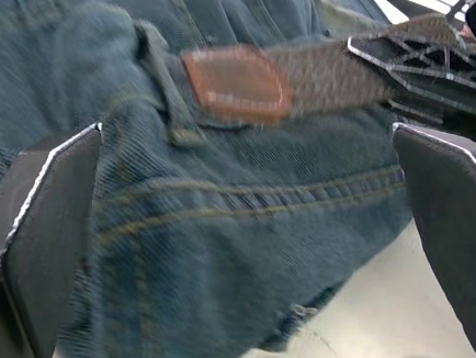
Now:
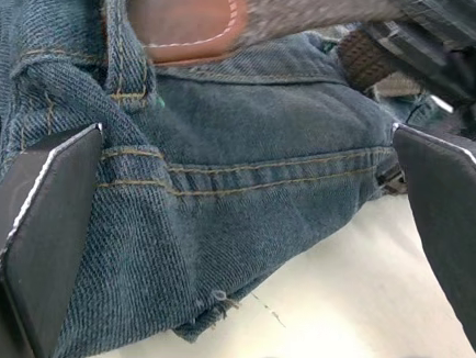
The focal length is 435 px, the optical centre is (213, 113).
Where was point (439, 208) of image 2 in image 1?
on the gripper
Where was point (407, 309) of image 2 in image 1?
hidden
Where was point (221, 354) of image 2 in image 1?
out of view
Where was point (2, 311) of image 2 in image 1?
on the gripper
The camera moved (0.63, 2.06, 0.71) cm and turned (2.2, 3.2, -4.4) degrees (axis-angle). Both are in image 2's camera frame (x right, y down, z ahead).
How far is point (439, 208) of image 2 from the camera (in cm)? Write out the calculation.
In image 1: it moves with the camera, so can't triangulate
Depth ≈ 8.4 cm
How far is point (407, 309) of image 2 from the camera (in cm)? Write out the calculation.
In image 1: hidden, so can't triangulate
Depth ≈ 18.7 cm
